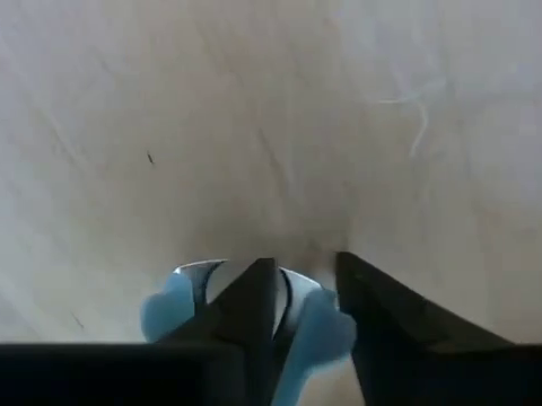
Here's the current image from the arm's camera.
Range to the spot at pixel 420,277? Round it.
12 centimeters
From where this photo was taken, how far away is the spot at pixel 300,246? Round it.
11 centimeters
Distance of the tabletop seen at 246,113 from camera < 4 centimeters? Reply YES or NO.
NO
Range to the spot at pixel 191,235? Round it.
11 centimeters
